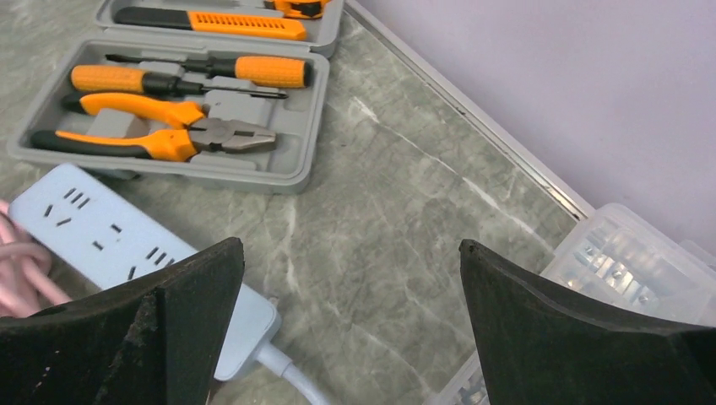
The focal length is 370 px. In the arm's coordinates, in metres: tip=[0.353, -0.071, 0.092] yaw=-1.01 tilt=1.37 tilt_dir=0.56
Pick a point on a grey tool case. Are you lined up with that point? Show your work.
Grey tool case: at (272, 172)
Going straight down, the gripper lands at: (355, 298)
Error right in the picture ~ -0.057 m
Error up in the picture ~ 0.082 m
Picture right, in the arm's axes = (cos(yaw), sin(yaw)) = (cos(-1.01), sin(-1.01)) = (0.532, -0.847)
Picture up, in the arm's axes = (-sin(yaw), cos(yaw)) = (0.847, 0.532)
Move = error right * picture right + error up * picture up = -0.057 * (0.532, -0.847) + 0.082 * (0.847, 0.532) = (0.039, 0.092) m
New position = tip + move = (0.353, -0.071) + (0.039, 0.092) = (0.392, 0.021) m
Length of the move = sqrt(0.039**2 + 0.092**2) = 0.100 m
Lined up (within 0.02 m)? 0.100 >= 0.02, so no
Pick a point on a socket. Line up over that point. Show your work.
Socket: at (80, 219)
Going straight down, the gripper lands at: (355, 298)
Error right in the picture ~ -0.160 m
Error up in the picture ~ 0.037 m
Picture right, in the arm's axes = (cos(yaw), sin(yaw)) = (cos(-1.01), sin(-1.01)) = (0.532, -0.847)
Picture up, in the arm's axes = (-sin(yaw), cos(yaw)) = (0.847, 0.532)
Move = error right * picture right + error up * picture up = -0.160 * (0.532, -0.847) + 0.037 * (0.847, 0.532) = (-0.054, 0.155) m
New position = tip + move = (0.353, -0.071) + (-0.054, 0.155) = (0.299, 0.084) m
Length of the move = sqrt((-0.054)**2 + 0.155**2) = 0.164 m
Already lined up (within 0.02 m)? 0.164 >= 0.02, so no
